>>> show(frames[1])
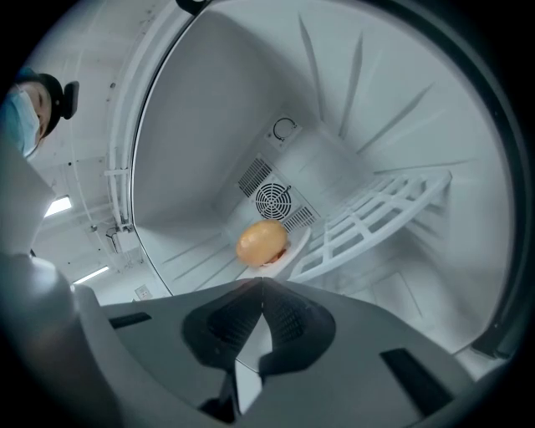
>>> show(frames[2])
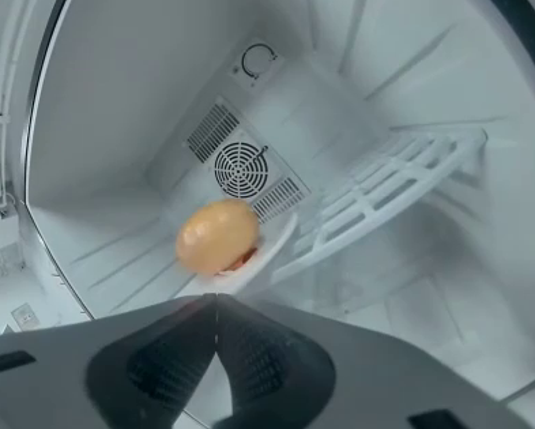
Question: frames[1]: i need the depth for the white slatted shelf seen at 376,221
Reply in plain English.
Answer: The depth is 7.4 cm.

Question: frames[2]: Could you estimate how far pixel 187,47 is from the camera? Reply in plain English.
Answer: Close to 17.2 cm.

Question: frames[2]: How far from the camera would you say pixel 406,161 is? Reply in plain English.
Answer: It's about 12.6 cm away.

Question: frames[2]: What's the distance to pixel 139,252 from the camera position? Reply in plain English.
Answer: 27.1 cm, roughly.

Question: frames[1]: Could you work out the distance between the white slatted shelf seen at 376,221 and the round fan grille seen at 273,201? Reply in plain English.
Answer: Roughly 20.8 cm in a straight line.

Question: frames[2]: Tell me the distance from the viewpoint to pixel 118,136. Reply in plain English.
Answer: Maybe 21.0 cm.

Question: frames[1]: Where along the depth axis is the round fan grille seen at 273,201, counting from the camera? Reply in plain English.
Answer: 26.9 cm.

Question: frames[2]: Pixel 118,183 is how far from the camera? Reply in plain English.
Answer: 29.1 cm or so.

